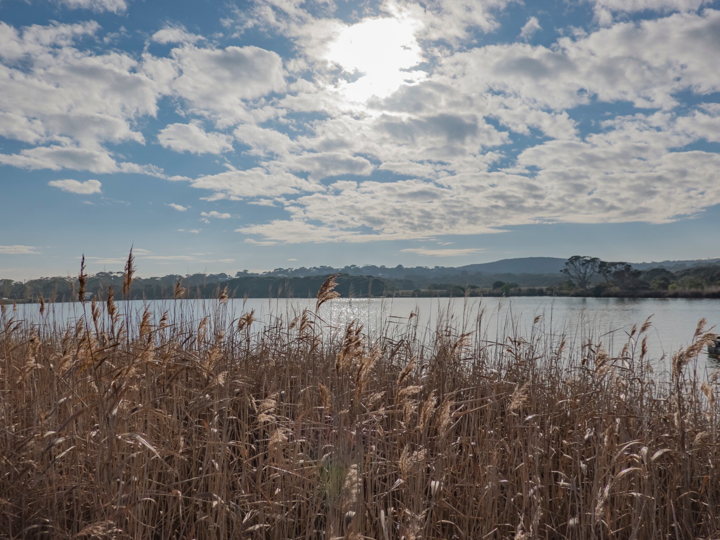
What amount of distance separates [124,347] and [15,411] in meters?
0.90

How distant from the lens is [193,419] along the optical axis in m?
2.98

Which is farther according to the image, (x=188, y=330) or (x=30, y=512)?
(x=188, y=330)

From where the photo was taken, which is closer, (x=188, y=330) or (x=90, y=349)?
(x=90, y=349)

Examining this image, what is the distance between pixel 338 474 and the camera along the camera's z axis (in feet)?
7.80

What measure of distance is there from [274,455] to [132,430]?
0.97m

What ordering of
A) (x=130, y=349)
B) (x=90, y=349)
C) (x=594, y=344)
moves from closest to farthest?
(x=90, y=349), (x=130, y=349), (x=594, y=344)

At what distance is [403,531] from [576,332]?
4.97 meters

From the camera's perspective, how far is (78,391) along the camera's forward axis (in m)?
2.91

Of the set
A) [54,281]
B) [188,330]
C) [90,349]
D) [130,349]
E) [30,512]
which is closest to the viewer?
[90,349]

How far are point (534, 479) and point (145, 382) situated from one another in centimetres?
260

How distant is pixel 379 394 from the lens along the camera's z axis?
8.87 feet

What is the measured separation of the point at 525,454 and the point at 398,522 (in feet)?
3.71

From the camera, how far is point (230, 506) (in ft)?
8.45

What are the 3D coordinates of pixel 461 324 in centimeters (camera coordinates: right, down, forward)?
(177, 96, 764)

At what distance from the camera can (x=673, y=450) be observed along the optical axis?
3.52 metres

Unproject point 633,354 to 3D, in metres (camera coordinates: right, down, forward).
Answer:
(3.43, 1.07, 5.54)

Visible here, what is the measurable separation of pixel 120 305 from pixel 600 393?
16.0ft

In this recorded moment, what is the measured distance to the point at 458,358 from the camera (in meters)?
5.29

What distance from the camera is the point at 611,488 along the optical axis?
2873mm

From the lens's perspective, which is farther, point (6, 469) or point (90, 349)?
point (6, 469)

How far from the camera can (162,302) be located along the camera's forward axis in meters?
5.19

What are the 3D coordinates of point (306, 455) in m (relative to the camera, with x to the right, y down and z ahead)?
(-0.34, 1.19, 2.74)
